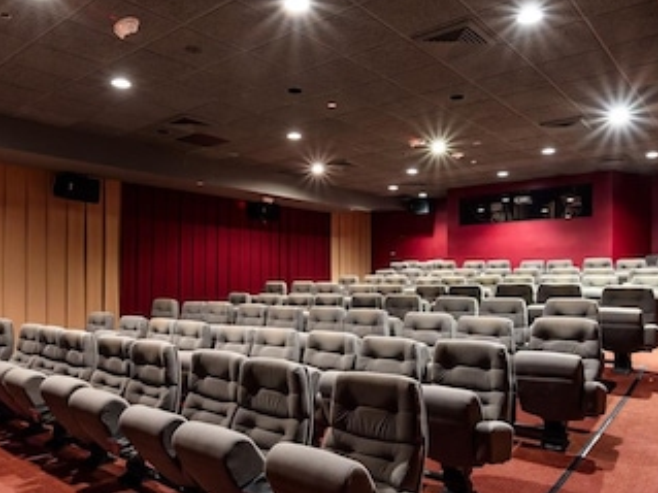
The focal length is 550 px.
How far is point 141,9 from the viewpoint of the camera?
477 cm

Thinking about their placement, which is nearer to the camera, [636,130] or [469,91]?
[469,91]

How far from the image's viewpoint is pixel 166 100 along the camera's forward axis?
7253 millimetres

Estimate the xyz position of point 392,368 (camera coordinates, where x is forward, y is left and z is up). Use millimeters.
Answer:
(3466, -420, -793)

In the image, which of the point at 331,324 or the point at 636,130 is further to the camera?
the point at 636,130

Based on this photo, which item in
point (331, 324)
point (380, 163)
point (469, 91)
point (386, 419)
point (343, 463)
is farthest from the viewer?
point (380, 163)

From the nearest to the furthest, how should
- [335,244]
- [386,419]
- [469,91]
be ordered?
1. [386,419]
2. [469,91]
3. [335,244]

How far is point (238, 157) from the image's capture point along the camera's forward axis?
1082 cm

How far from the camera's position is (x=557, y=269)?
34.9 ft

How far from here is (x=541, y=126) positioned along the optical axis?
8625 millimetres

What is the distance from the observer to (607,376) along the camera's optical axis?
18.4 ft

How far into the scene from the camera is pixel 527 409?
3757 millimetres

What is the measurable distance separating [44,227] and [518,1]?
8324 millimetres

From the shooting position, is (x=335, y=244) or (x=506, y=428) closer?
(x=506, y=428)

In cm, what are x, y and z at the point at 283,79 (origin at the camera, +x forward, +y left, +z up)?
(645, 51, 191)

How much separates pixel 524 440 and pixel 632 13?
12.4ft

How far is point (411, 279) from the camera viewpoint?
36.7ft

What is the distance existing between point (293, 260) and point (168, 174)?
17.9 ft

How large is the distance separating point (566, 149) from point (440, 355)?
8111 millimetres

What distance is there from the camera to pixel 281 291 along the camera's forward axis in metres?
10.5

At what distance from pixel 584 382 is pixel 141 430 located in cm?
284

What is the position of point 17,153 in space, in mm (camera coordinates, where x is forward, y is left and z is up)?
(8282, 4536, 1330)

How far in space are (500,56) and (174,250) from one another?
26.9ft
